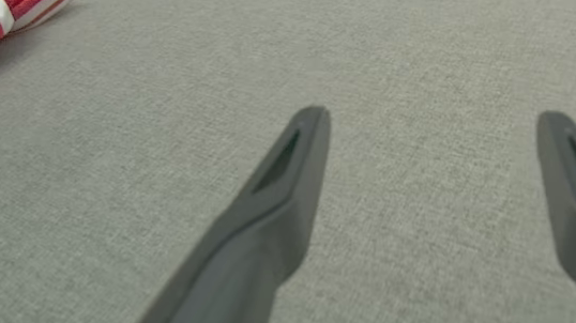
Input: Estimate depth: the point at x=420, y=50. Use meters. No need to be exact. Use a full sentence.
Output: The range from the camera to the point at x=420, y=50 is 0.26 m.
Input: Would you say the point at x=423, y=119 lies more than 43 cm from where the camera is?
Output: no
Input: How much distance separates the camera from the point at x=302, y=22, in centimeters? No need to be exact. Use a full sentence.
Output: The distance from the camera to the point at x=302, y=22 is 33 cm.
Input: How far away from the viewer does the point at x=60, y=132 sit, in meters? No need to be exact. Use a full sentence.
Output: From the viewpoint of this photo, the point at x=60, y=132 is 0.30 m away.
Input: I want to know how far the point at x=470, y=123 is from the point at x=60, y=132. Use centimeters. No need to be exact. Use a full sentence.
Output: The actual distance between the point at x=470, y=123 and the point at x=60, y=132 is close to 21 cm.
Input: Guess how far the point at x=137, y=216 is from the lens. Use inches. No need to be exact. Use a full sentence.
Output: The estimated depth of the point at x=137, y=216 from the camera is 9 in.
